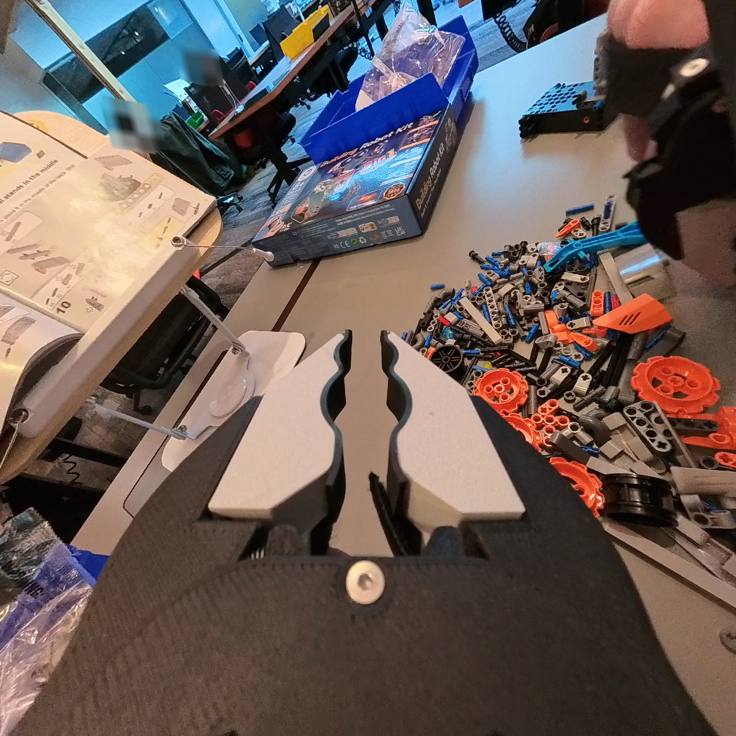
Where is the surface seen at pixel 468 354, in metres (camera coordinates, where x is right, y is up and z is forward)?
(0.092, 0.012, 0.282)

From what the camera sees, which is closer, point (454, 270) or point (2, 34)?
point (454, 270)

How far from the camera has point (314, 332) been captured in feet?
1.38

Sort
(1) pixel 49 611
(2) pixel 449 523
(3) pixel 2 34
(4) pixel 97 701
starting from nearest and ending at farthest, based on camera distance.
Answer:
(4) pixel 97 701
(2) pixel 449 523
(1) pixel 49 611
(3) pixel 2 34

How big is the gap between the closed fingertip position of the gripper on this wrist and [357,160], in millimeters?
493

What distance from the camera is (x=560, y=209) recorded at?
0.33 m

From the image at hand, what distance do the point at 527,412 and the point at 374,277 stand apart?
0.27m

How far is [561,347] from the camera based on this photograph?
0.24 m

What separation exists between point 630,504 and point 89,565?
0.37m

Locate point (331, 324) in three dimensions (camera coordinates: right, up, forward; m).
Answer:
(-0.048, 0.059, 0.412)

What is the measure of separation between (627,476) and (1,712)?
394 mm

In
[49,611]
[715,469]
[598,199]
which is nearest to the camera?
[715,469]

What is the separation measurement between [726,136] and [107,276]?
40.7cm

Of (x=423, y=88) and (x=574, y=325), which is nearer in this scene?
(x=574, y=325)

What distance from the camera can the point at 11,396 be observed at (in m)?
0.23

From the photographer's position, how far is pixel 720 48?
0.283 feet

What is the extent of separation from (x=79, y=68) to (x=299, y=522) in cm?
821.3

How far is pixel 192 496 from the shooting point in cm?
6.6

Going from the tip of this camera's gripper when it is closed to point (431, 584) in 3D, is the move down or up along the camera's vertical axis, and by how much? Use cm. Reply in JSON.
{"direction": "down", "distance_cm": 5.0}

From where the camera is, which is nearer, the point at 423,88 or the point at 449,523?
the point at 449,523

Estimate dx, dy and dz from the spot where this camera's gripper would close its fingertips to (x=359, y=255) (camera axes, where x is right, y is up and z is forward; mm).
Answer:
(-13, 156, 319)

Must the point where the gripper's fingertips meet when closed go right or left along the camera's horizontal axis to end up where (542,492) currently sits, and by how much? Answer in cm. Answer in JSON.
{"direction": "right", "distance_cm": 3.8}

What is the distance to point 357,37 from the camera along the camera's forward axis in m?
2.49

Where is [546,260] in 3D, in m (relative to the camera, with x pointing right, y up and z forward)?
(0.171, 0.103, 0.297)

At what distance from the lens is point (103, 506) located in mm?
438

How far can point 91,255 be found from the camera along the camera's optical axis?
286 millimetres

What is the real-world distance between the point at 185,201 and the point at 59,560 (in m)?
0.34
